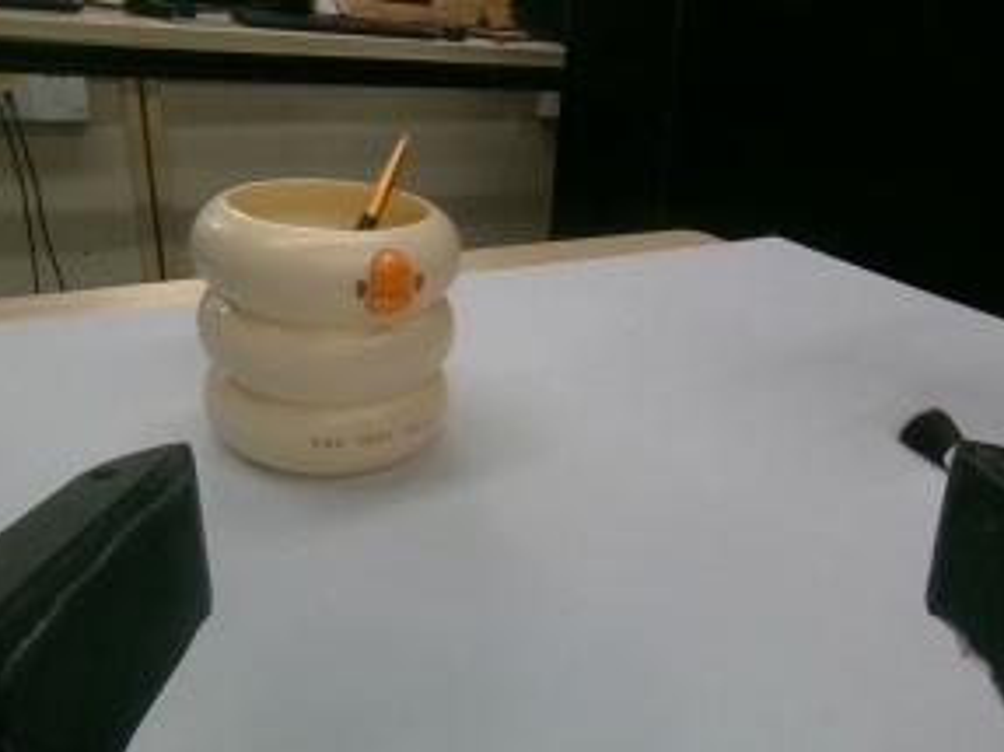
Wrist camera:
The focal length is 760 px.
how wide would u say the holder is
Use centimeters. Something like 9.4 cm.
